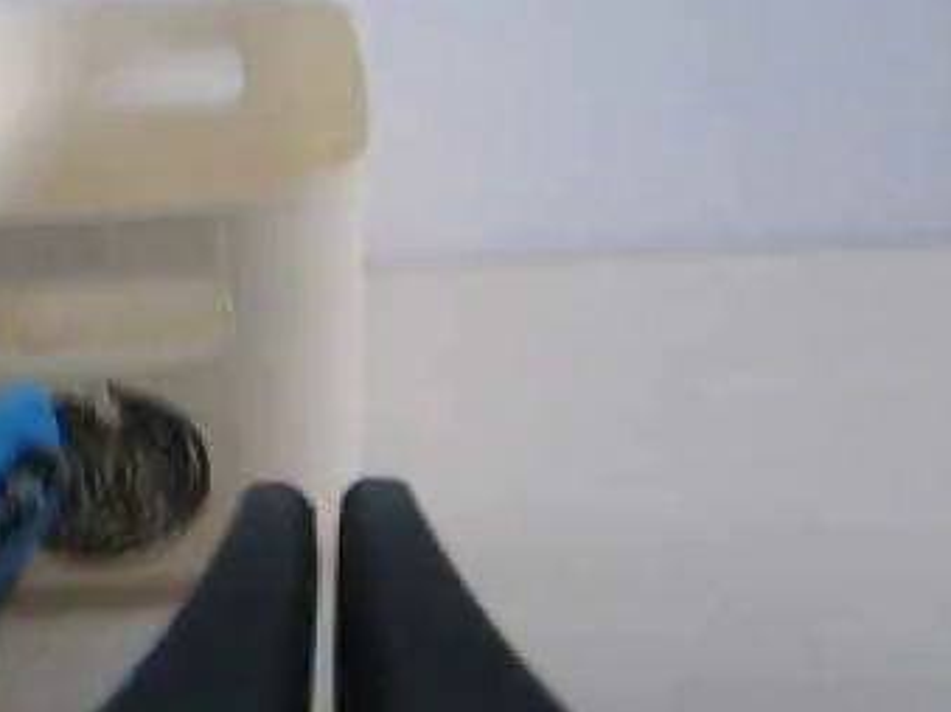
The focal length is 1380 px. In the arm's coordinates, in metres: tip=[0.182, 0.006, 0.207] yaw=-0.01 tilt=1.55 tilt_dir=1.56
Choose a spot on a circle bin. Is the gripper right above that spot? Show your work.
Circle bin: pixel (127, 239)
Spot straight below the gripper: below the image
Error right in the image ~ -0.068 m
Error up in the image ~ 0.289 m
Image right, in the arm's axes = (cos(yaw), sin(yaw)) = (cos(-0.01), sin(-0.01)) = (1.000, -0.010)
Image up, in the arm's axes = (-sin(yaw), cos(yaw)) = (0.010, 1.000)
Move = error right * image right + error up * image up = -0.068 * (1.000, -0.010) + 0.289 * (0.010, 1.000) = (-0.065, 0.290) m
New position = tip + move = (0.182, 0.006) + (-0.065, 0.290) = (0.117, 0.296) m
Length of the move = sqrt((-0.065)**2 + 0.290**2) = 0.297 m
Lined up (within 0.02 m)? 0.297 >= 0.02, so no
